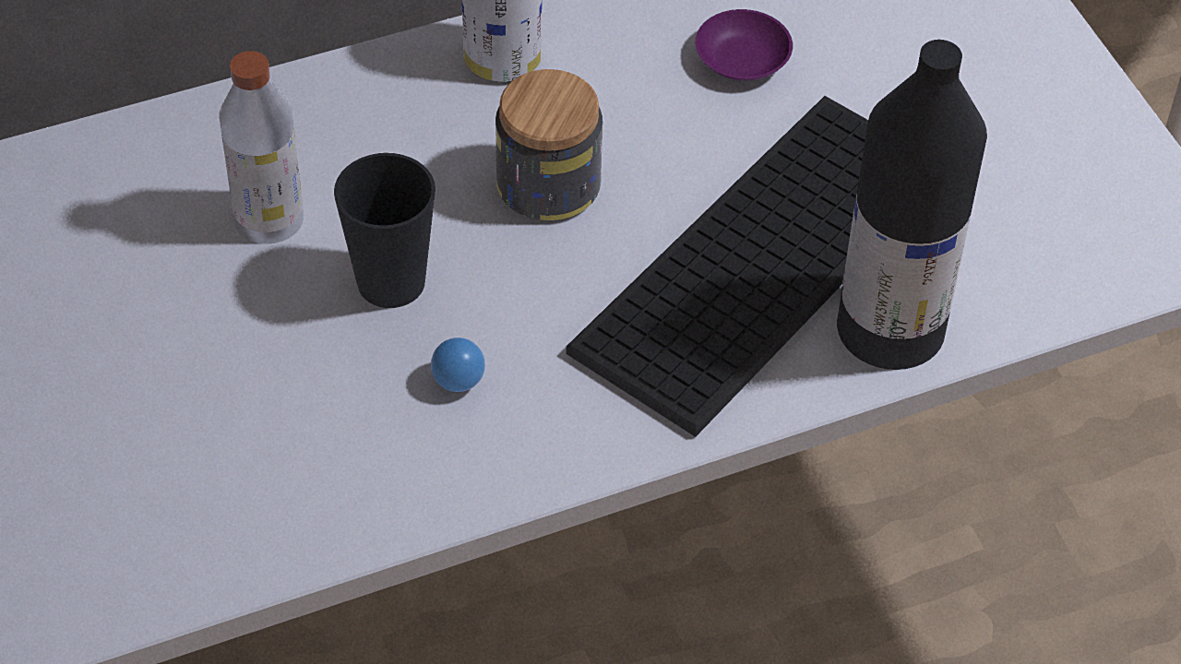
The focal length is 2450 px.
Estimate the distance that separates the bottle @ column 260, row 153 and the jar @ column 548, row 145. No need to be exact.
Close to 0.2 metres.
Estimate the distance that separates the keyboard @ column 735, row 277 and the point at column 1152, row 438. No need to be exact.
Close to 0.9 metres.
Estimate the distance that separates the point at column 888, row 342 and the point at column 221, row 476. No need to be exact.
Close to 0.5 metres.
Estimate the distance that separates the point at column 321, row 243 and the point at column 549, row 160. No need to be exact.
Close to 0.2 metres.
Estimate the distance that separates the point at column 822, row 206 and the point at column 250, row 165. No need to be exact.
Close to 0.5 metres.
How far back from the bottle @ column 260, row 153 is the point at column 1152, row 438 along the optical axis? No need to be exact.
The gap is 0.7 metres.
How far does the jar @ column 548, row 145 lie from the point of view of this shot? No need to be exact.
Somewhere near 2.0 metres.
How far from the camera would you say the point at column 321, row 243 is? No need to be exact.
2.0 metres or so.
